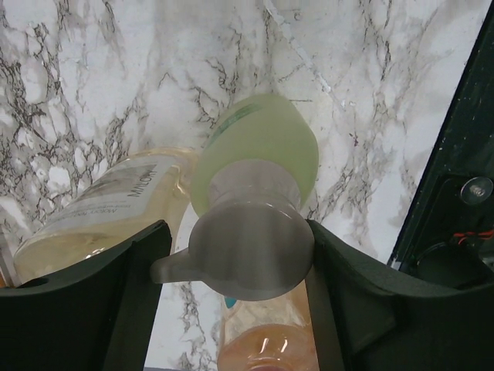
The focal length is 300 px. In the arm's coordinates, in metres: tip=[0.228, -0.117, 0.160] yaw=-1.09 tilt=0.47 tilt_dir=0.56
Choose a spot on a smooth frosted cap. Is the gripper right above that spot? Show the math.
Smooth frosted cap: pixel (251, 247)
Where the gripper would land: (235, 227)
Offset right in the picture ≈ 0.008 m
Offset up in the picture ≈ 0.009 m (as if seen from straight overhead; perspective puts the point's pixel below the landing spot)
Picture right, in the arm's axes = (cos(yaw), sin(yaw)) = (cos(-1.09), sin(-1.09)) = (0.462, -0.887)
Picture up, in the arm's axes = (-sin(yaw), cos(yaw)) = (0.887, 0.462)
Move = offset right × picture right + offset up × picture up = 0.008 × (0.462, -0.887) + 0.009 × (0.887, 0.462) = (0.012, -0.003) m
New position = tip + move = (0.228, -0.117) + (0.012, -0.003) = (0.240, -0.120) m
Distance to move = √(0.012² + (-0.003)²) = 0.012 m
Lined up (within 0.02 m)? 0.012 < 0.02, so yes
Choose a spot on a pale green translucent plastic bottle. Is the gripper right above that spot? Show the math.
Pale green translucent plastic bottle: pixel (266, 142)
Where the gripper would land: (235, 227)
Offset right in the picture ≈ 0.015 m
Offset up in the picture ≈ 0.033 m
Picture right, in the arm's axes = (cos(yaw), sin(yaw)) = (cos(-1.09), sin(-1.09)) = (0.462, -0.887)
Picture up, in the arm's axes = (-sin(yaw), cos(yaw)) = (0.887, 0.462)
Move = offset right × picture right + offset up × picture up = 0.015 × (0.462, -0.887) + 0.033 × (0.887, 0.462) = (0.036, 0.002) m
New position = tip + move = (0.228, -0.117) + (0.036, 0.002) = (0.264, -0.115) m
Distance to move = √(0.036² + 0.002²) = 0.036 m
Lined up (within 0.02 m)? 0.036 ≥ 0.02, so no
